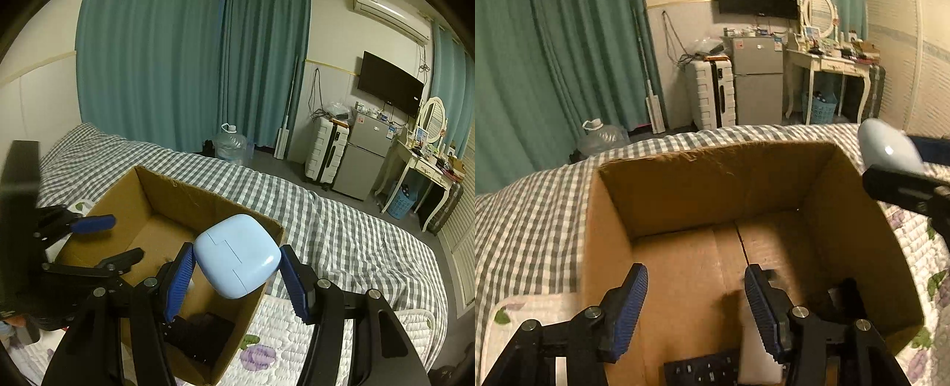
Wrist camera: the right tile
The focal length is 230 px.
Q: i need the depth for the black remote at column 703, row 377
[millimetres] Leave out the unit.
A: 140
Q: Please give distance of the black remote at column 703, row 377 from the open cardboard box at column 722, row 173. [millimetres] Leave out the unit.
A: 175
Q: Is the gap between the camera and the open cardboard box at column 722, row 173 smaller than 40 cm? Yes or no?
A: Yes.
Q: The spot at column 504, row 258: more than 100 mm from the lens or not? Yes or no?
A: Yes.
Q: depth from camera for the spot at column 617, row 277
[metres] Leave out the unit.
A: 0.152
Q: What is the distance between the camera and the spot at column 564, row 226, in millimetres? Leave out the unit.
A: 260
